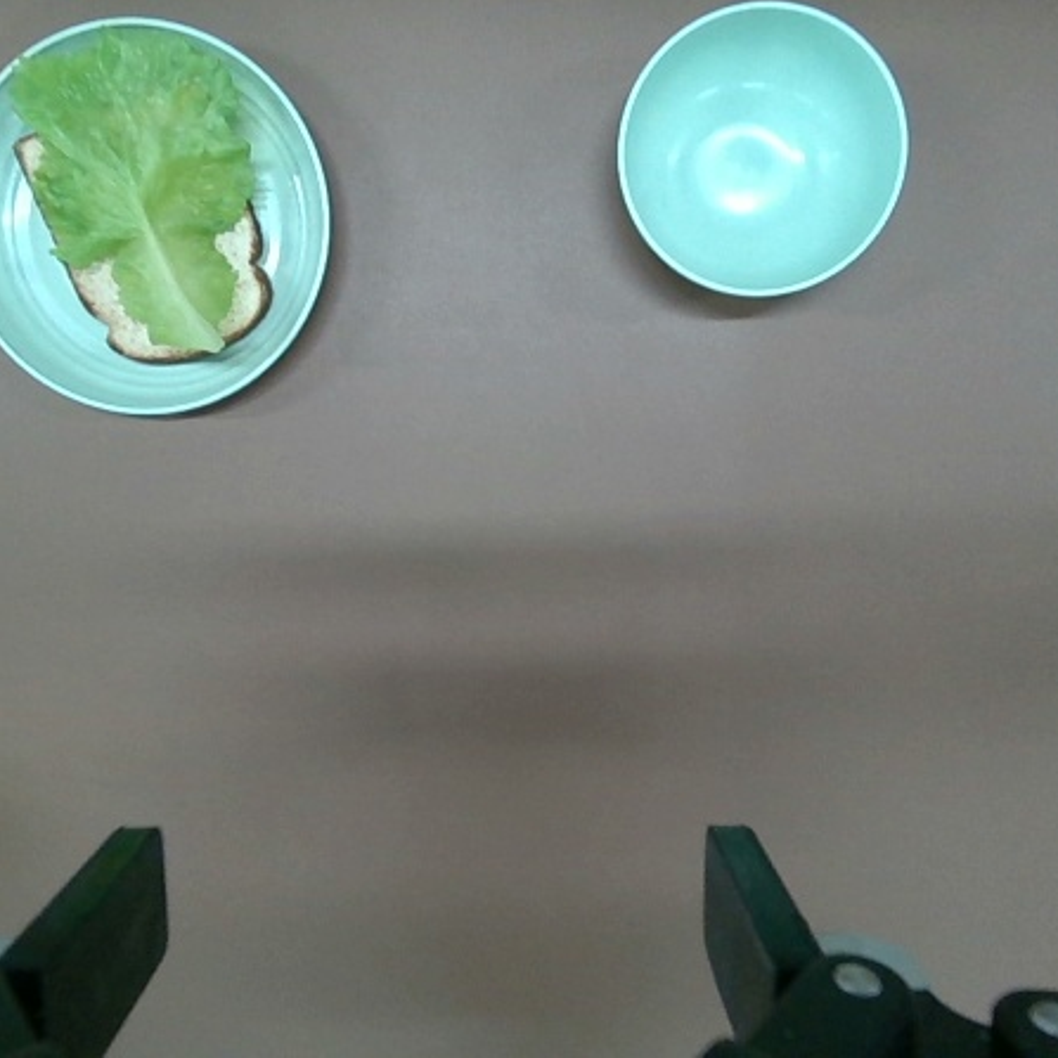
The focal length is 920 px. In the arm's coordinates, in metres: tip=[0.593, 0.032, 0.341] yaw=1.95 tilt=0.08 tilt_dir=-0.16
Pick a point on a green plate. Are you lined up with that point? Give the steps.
Green plate: pixel (22, 294)
Going straight down, the gripper lands at: (501, 516)
Gap right in the picture ≈ -0.255 m
Gap up in the picture ≈ 0.125 m
Picture right, in the arm's axes = (cos(yaw), sin(yaw)) = (cos(1.95), sin(1.95)) = (-0.370, 0.929)
Picture up, in the arm's axes = (-sin(yaw), cos(yaw)) = (-0.929, -0.370)
Move = gap right · picture right + gap up · picture up = -0.255 · (-0.370, 0.929) + 0.125 · (-0.929, -0.370) = (-0.022, -0.283) m
New position = tip + move = (0.593, 0.032) + (-0.022, -0.283) = (0.571, -0.251) m
Length of the move = √((-0.022)² + (-0.283)²) = 0.284 m
Lined up (within 0.02 m)? 0.284 ≥ 0.02, so no
